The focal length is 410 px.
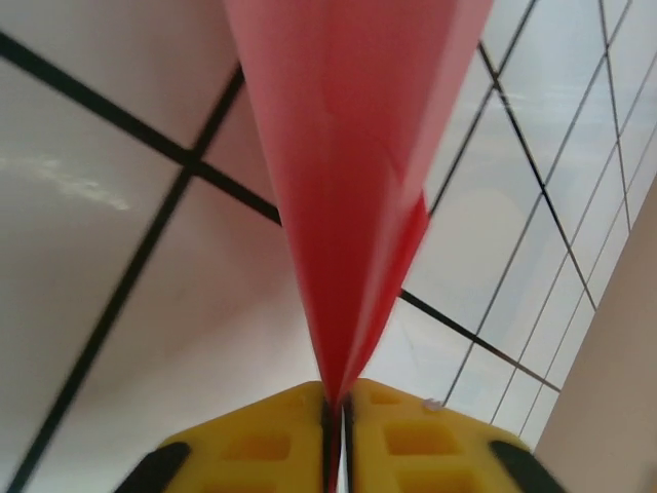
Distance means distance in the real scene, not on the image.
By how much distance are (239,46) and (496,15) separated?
0.395 ft

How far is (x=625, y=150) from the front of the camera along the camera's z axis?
0.351 meters

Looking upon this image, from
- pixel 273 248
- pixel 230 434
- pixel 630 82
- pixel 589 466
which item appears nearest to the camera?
pixel 230 434

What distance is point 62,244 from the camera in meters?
0.081

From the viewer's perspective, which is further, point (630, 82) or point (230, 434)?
point (630, 82)

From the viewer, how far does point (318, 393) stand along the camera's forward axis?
8.1 cm

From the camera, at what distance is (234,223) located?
0.107 meters

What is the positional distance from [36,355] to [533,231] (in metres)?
0.258

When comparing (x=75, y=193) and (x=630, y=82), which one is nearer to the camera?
(x=75, y=193)

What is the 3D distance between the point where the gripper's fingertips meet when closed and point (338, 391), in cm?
1.5

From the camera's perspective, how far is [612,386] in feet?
1.590

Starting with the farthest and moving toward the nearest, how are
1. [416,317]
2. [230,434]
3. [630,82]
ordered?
[630,82], [416,317], [230,434]

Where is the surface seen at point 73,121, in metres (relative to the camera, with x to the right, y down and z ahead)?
(-0.048, -0.025, 0.076)

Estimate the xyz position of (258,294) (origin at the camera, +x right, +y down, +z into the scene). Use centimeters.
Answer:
(-2.0, 1.3, 11.9)

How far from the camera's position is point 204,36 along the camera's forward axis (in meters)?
0.088

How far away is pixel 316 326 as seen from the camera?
0.270 ft

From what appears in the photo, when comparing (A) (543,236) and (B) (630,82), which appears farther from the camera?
(B) (630,82)

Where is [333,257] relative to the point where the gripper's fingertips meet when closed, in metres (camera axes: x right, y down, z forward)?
(-0.001, -0.033, -0.009)

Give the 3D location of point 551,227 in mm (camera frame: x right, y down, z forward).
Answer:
(153, -16, 275)

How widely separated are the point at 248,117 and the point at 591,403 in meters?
0.560

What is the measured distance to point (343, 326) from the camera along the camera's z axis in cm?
8.2

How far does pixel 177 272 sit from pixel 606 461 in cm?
56.5

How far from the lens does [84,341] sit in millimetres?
89

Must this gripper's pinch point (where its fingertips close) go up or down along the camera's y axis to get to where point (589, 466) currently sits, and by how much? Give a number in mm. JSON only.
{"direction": "down", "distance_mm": 218}

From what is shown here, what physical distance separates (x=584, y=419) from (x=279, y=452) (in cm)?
55.2

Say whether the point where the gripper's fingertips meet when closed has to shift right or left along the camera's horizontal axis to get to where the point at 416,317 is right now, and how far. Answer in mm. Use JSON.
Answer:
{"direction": "right", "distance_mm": 38}
